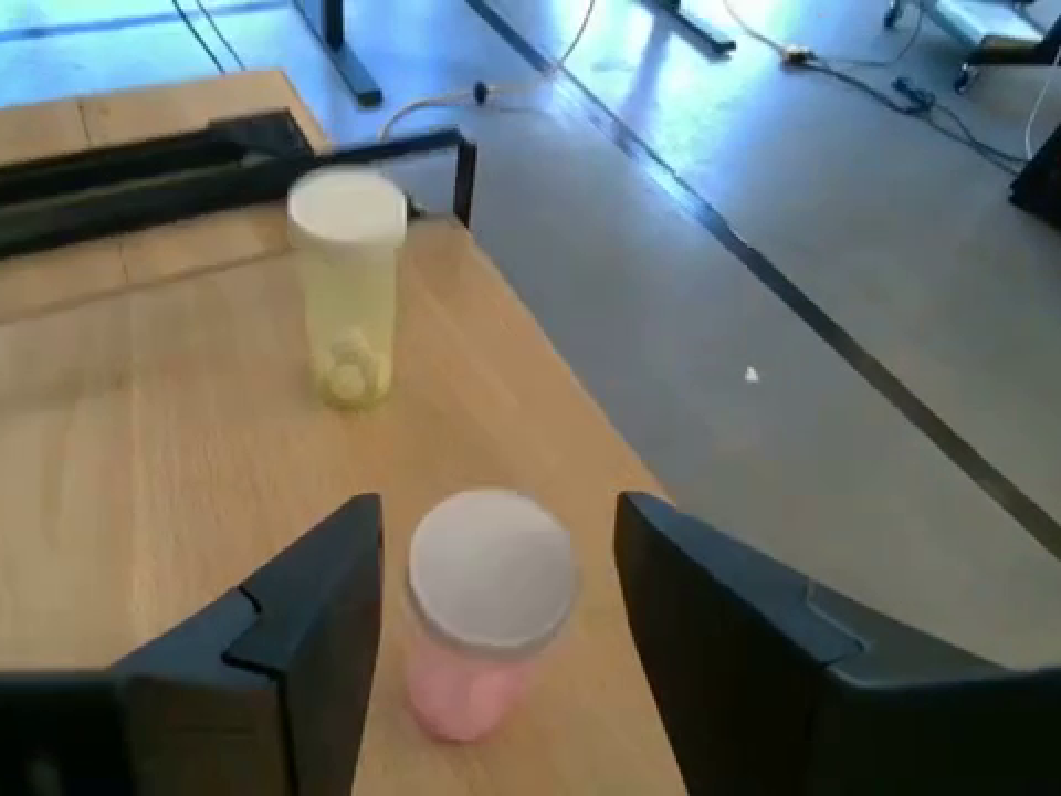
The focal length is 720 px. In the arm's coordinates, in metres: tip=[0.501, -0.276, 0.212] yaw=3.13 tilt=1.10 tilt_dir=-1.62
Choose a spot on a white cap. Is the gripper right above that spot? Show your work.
White cap: at (485, 609)
Spot straight below the gripper: (510, 536)
Gap right in the image ≈ -0.004 m
Gap up in the image ≈ -0.011 m
Image right, in the arm's axes = (cos(yaw), sin(yaw)) = (cos(3.13), sin(3.13)) = (-1.000, 0.012)
Image up, in the arm's axes = (-sin(yaw), cos(yaw)) = (-0.012, -1.000)
Move = gap right × image right + gap up × image up = -0.004 × (-1.000, 0.012) + (-0.011) × (-0.012, -1.000) = (0.004, 0.011) m
New position = tip + move = (0.501, -0.276) + (0.004, 0.011) = (0.505, -0.265) m
Distance to move = √(0.004² + 0.011²) = 0.012 m
Lined up (within 0.02 m)? 0.012 < 0.02, so yes
